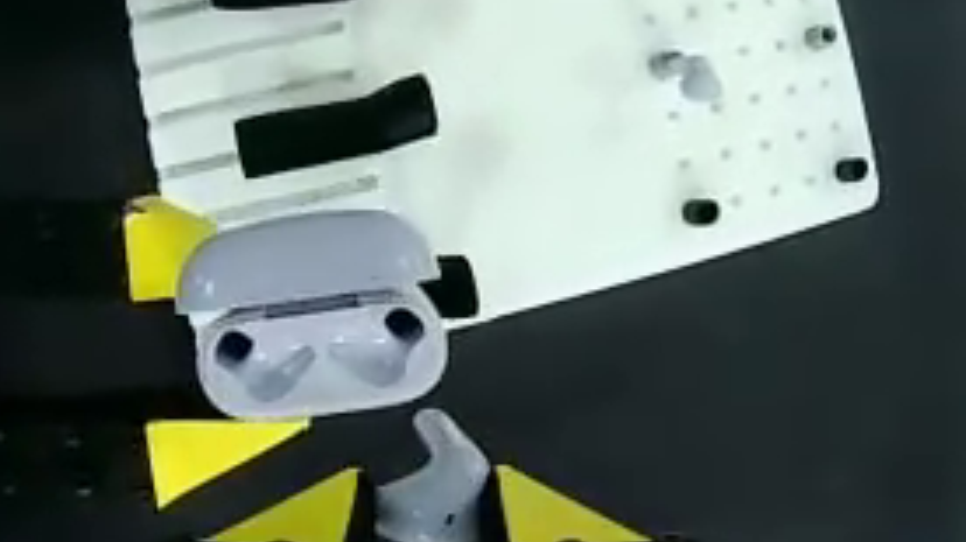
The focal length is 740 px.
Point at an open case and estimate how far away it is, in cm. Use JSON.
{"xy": [309, 340], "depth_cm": 14.0}
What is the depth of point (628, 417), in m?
0.291
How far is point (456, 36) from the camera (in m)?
0.271
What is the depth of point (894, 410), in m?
0.308
